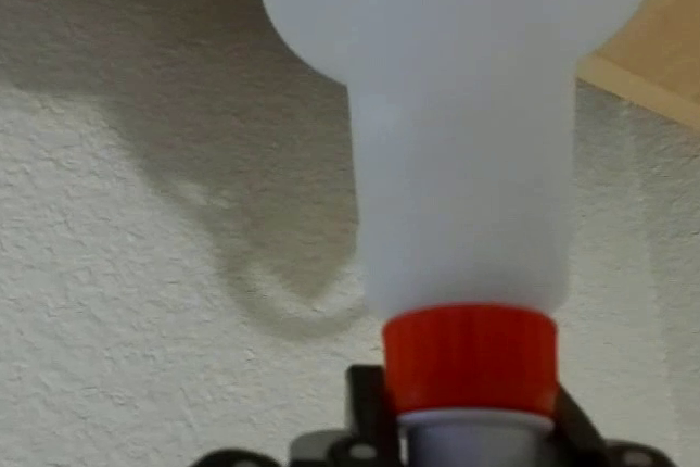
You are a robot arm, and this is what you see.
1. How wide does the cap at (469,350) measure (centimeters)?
2.0 cm
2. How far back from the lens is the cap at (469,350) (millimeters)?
145 mm
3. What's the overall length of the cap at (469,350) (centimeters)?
3.2 cm
